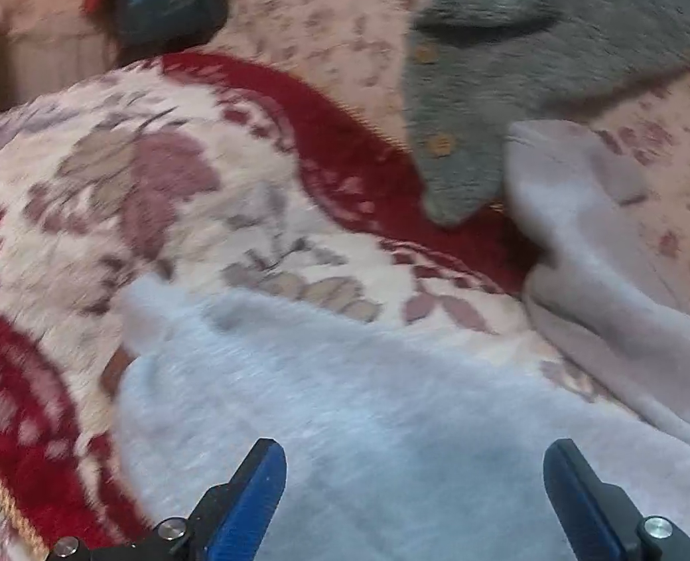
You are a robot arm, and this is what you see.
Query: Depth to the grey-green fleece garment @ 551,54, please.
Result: I'd say 34.6 centimeters.
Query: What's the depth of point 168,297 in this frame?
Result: 24.1 centimeters from the camera.
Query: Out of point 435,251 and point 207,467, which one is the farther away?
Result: Point 435,251.
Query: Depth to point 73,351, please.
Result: Its depth is about 24.1 centimeters.
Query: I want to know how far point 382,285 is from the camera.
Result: Close to 34.4 centimeters.
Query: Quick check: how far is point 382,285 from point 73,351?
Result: Approximately 25.3 centimeters.
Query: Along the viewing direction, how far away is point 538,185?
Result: 30.5 centimeters from the camera.
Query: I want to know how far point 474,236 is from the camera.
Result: About 41.6 centimeters from the camera.
